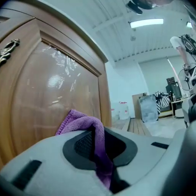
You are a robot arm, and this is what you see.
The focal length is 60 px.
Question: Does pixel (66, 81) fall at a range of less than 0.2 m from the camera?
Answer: yes

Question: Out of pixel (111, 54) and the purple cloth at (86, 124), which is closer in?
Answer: purple cloth at (86, 124)

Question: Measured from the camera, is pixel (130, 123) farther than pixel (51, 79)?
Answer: yes

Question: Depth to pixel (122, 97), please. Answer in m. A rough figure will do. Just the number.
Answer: 2.5

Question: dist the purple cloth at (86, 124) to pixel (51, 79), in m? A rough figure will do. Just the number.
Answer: 0.1

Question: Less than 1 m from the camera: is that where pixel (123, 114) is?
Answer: no

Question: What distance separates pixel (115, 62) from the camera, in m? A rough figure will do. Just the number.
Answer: 2.9

